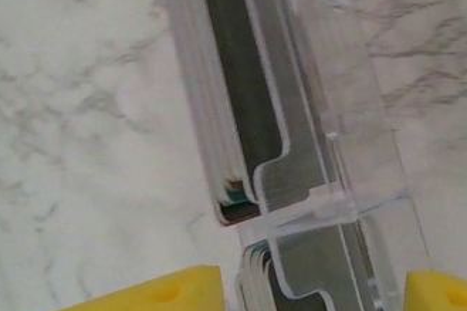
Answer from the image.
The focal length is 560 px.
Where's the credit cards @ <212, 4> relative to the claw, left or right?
left
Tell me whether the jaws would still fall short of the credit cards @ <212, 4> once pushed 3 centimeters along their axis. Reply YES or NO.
YES
